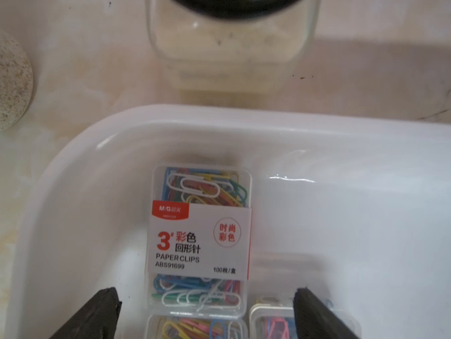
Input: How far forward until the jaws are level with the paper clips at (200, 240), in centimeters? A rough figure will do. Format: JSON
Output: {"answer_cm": 2}
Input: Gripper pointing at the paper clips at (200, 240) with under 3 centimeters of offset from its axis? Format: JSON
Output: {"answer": true}
